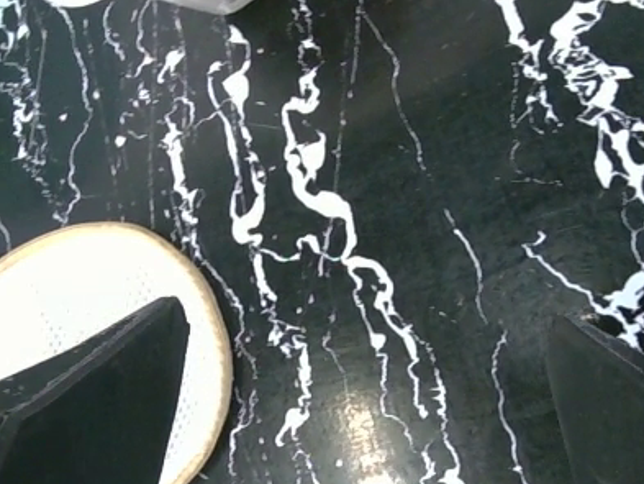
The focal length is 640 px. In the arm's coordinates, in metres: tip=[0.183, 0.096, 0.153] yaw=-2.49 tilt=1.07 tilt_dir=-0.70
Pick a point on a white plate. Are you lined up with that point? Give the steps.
White plate: at (82, 292)
Where the gripper would land if lowered straight down: (488, 339)
Error right in the image ≈ -0.210 m
Error up in the image ≈ 0.027 m
Image right, in the arm's axes = (cos(yaw), sin(yaw)) = (cos(-2.49), sin(-2.49)) = (-0.795, -0.606)
Image up, in the arm's axes = (-sin(yaw), cos(yaw)) = (0.606, -0.795)
Move = error right × image right + error up × image up = -0.210 × (-0.795, -0.606) + 0.027 × (0.606, -0.795) = (0.183, 0.106) m
Target = tip + move = (0.183, 0.096) + (0.183, 0.106) = (0.366, 0.202) m
Distance to move = √(0.183² + 0.106²) = 0.211 m
Lined up (within 0.02 m)? 0.211 ≥ 0.02, so no
